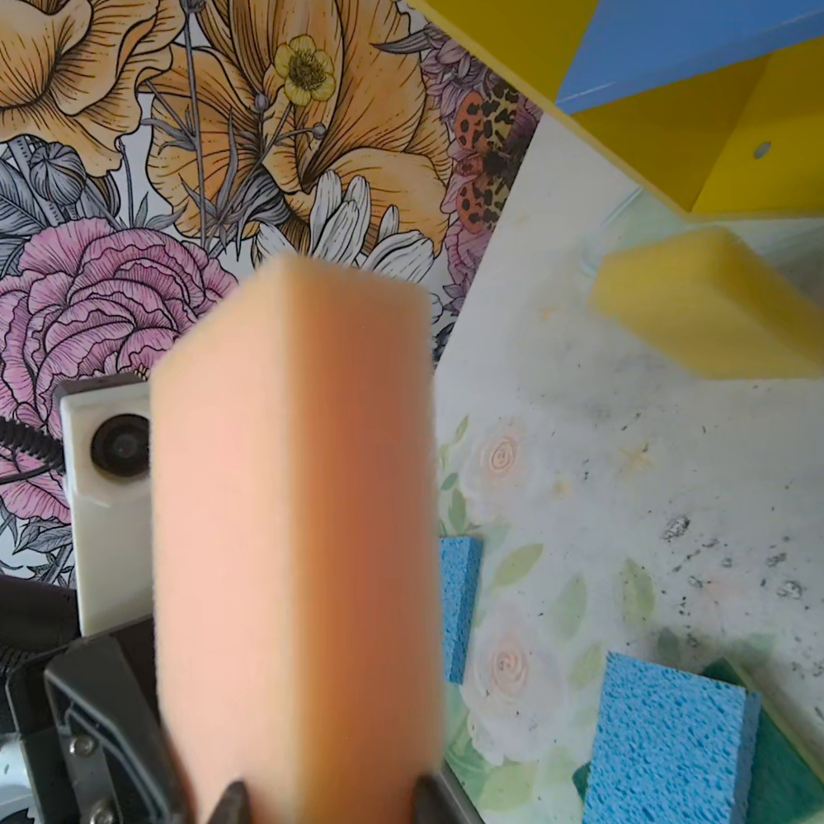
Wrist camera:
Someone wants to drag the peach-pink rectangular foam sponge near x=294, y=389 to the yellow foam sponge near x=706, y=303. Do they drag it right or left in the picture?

right

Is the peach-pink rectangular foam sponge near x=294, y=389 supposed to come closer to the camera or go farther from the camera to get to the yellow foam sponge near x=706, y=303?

farther

